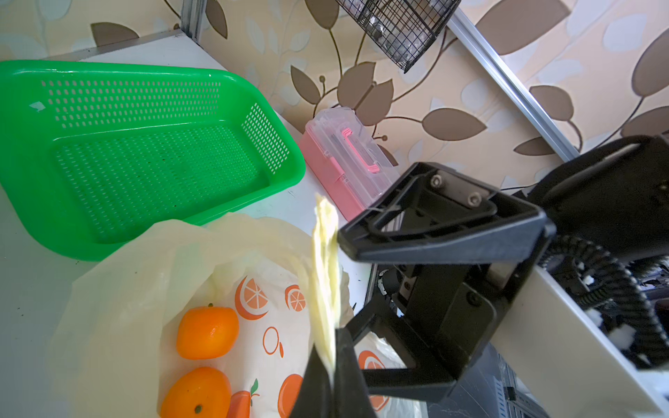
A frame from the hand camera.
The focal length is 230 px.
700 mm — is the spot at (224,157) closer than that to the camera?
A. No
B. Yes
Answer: B
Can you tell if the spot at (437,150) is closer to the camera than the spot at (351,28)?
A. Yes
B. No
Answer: B
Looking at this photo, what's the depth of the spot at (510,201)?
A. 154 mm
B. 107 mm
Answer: B
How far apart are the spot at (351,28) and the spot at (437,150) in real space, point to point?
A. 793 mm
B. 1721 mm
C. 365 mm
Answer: C
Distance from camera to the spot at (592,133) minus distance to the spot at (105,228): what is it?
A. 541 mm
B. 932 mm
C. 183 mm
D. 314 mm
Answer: C
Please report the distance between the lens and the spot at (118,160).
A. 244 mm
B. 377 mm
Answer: B
